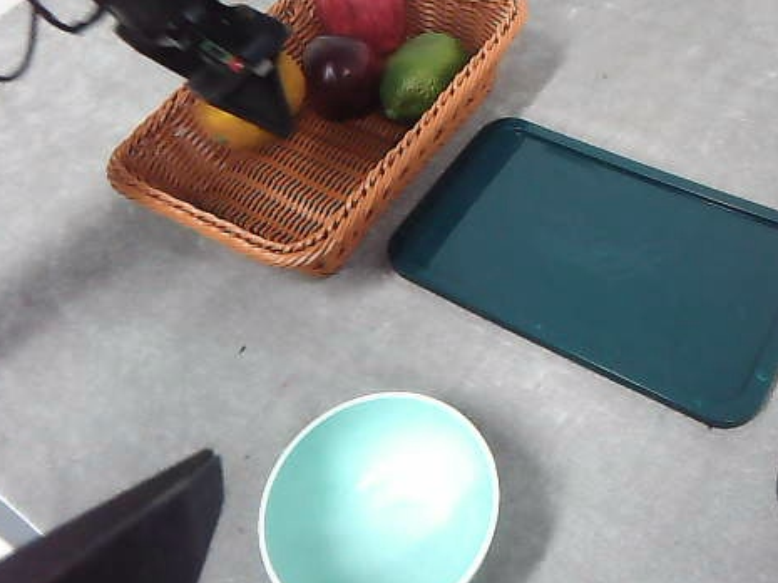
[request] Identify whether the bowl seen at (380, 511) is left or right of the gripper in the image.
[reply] left
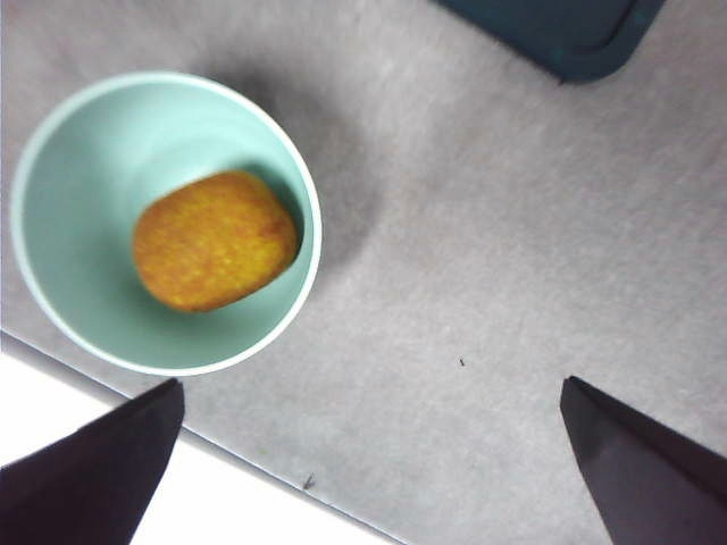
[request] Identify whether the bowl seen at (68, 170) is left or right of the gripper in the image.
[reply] left
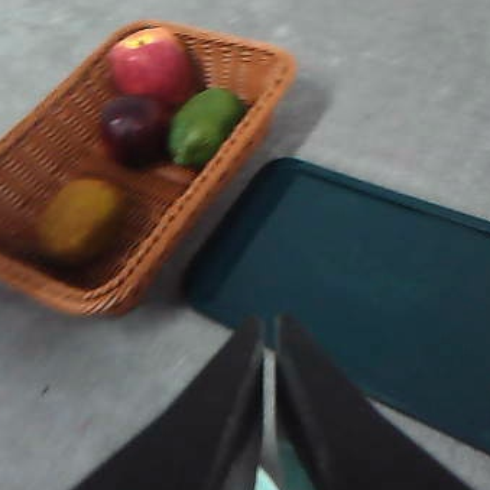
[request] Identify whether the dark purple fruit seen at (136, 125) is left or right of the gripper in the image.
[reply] left
